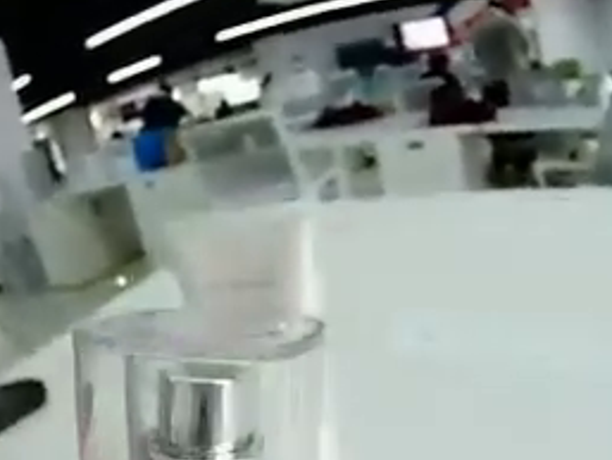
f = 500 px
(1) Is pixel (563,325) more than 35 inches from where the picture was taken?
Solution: no
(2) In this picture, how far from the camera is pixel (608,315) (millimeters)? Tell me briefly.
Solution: The estimated depth of pixel (608,315) from the camera is 425 millimeters.
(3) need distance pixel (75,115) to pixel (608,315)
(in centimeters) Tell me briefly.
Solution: Pixel (75,115) and pixel (608,315) are 506.1 centimeters apart.
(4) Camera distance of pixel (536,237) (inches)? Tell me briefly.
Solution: From the lens, pixel (536,237) is about 26.5 inches away.
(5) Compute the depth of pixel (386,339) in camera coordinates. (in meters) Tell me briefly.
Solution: From where the picture was taken, pixel (386,339) is about 0.462 meters away.
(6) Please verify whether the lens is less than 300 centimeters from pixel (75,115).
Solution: no
